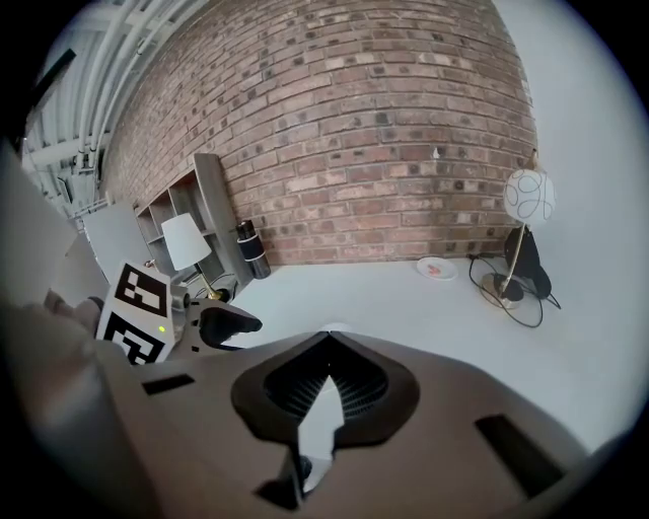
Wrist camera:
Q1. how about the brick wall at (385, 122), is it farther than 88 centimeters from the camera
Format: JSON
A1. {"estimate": false}

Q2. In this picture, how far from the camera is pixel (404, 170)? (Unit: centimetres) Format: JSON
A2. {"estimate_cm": 43.9}

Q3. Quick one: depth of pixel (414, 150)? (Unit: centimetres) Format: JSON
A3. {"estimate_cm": 39.9}

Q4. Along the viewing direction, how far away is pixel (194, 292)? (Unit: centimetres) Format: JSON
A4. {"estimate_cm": 65.4}

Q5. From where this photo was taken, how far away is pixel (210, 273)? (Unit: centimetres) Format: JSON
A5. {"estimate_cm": 72.3}

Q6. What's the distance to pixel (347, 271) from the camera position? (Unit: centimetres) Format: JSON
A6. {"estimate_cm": 60.0}

